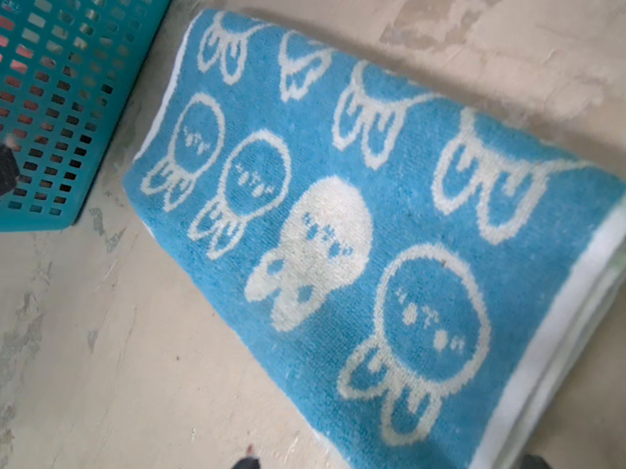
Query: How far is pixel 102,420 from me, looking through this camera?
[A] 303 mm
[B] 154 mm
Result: A
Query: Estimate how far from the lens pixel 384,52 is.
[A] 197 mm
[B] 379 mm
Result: A
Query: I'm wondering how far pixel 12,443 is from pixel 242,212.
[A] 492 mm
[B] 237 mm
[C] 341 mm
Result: C
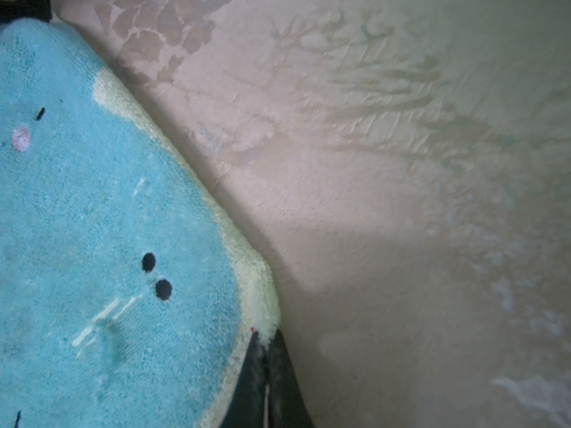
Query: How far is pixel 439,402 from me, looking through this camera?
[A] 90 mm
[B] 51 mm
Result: A
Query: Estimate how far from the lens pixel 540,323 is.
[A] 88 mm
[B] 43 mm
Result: A
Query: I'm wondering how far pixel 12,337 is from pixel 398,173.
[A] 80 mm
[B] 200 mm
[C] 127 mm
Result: B
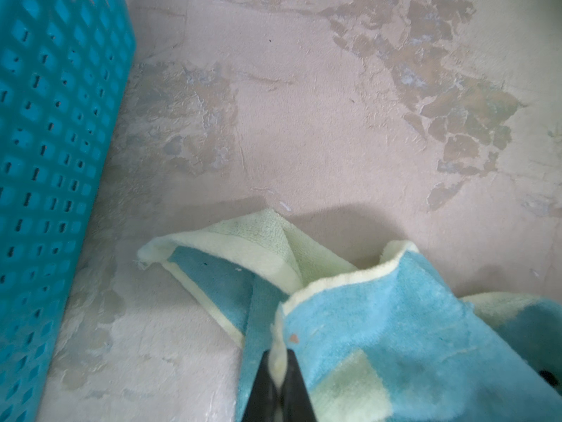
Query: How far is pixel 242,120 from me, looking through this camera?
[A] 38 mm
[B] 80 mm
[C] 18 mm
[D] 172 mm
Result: D
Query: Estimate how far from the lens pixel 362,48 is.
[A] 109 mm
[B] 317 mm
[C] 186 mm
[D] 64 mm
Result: C
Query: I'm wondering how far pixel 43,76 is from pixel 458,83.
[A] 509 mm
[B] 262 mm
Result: B
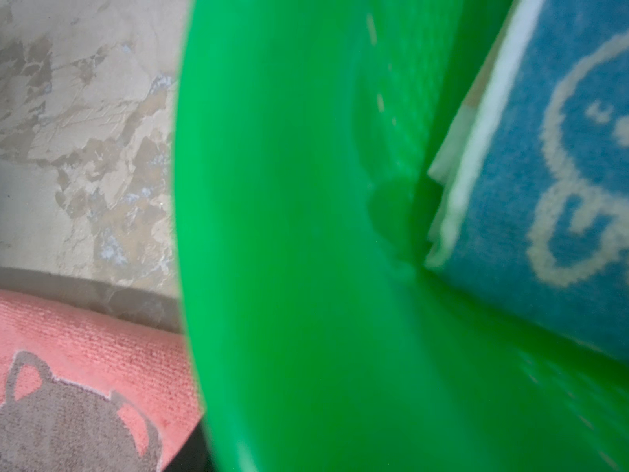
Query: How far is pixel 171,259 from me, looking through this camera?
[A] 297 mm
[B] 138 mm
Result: B
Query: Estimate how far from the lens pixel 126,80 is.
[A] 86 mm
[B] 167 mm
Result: B
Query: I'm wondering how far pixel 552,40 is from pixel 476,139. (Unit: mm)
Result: 30 mm
